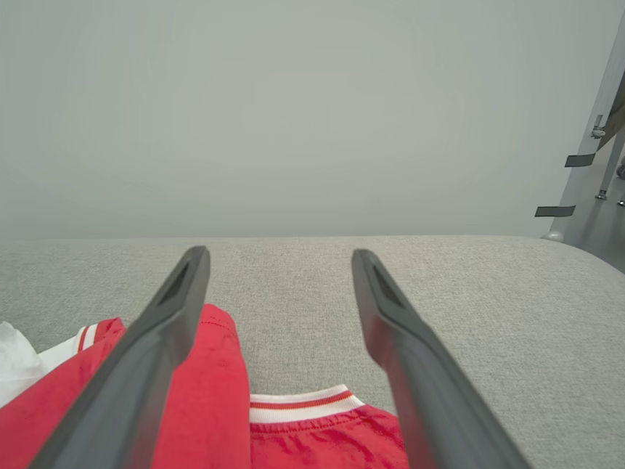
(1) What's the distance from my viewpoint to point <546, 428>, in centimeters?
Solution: 22.8 centimetres.
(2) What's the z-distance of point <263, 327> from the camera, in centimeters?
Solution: 28.7 centimetres.
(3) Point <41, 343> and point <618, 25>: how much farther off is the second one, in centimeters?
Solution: 25.2 centimetres.
